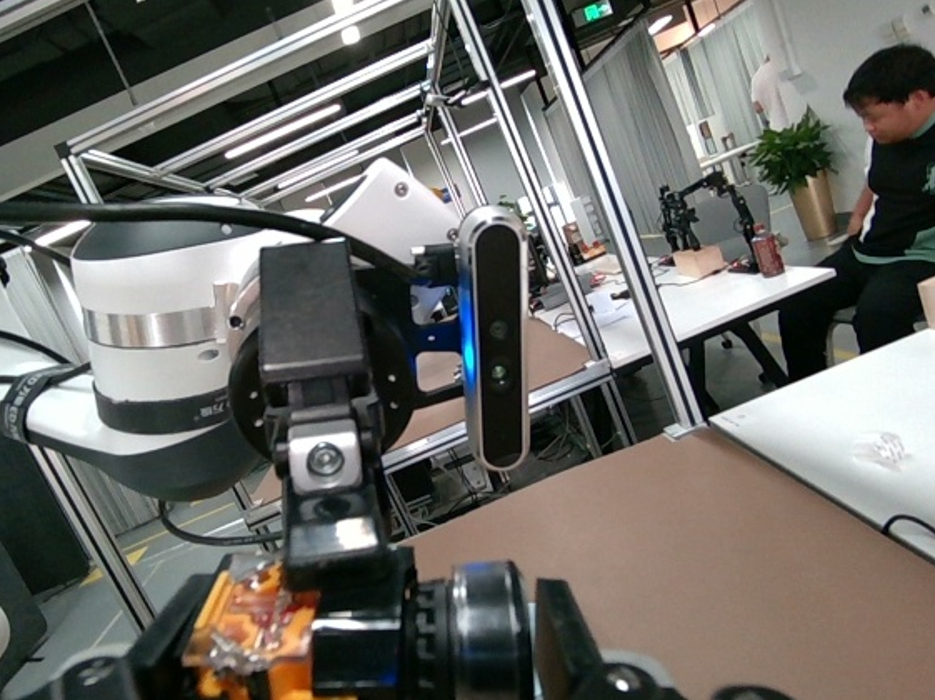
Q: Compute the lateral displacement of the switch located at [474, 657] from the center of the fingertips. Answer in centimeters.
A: right 2.0 cm
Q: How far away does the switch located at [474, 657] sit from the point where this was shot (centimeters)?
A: around 12.2 cm
